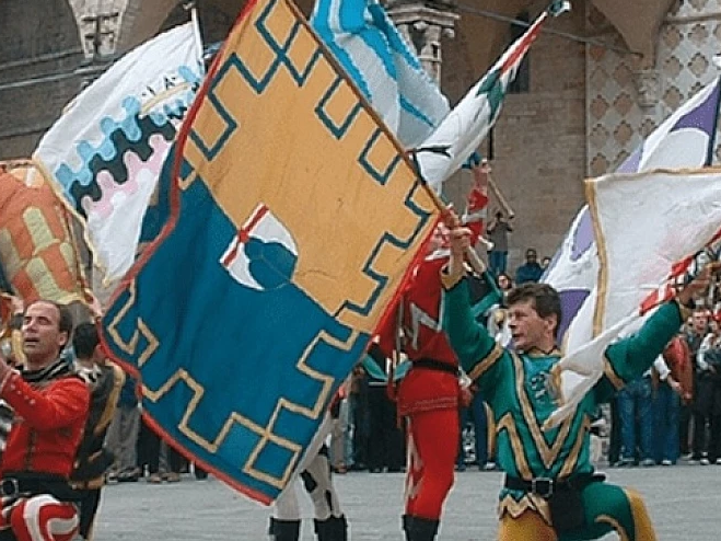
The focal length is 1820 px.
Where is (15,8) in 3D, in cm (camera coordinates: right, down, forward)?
(-590, -449, 3121)

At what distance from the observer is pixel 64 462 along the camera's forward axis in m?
6.57

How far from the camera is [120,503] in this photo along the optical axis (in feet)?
46.5

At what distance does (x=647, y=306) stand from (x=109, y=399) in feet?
9.94

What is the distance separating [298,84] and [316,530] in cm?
239

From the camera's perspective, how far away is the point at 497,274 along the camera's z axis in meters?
22.9

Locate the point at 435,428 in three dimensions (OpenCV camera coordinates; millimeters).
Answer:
(314, 656, 7536)

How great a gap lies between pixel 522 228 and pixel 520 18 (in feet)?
10.9

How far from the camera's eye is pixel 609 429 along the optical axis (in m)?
17.3

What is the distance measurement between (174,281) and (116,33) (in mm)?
19301

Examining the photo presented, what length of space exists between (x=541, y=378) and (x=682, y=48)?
65.1 ft

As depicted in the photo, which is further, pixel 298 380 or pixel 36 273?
pixel 36 273

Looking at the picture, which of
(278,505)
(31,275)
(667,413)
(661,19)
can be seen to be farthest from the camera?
(661,19)

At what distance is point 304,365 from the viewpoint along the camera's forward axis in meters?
6.15

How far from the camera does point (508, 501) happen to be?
5884mm

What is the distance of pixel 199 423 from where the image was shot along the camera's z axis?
19.9 ft

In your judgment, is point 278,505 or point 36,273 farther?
point 36,273

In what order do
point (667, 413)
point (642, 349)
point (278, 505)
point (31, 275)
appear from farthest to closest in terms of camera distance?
1. point (667, 413)
2. point (31, 275)
3. point (278, 505)
4. point (642, 349)

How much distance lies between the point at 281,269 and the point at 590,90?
67.4ft

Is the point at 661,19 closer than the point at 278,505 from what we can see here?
No

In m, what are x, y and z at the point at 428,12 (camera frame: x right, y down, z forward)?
(0.82, -3.11, 21.89)

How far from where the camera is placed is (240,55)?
20.5 feet

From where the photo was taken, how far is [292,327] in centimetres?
616
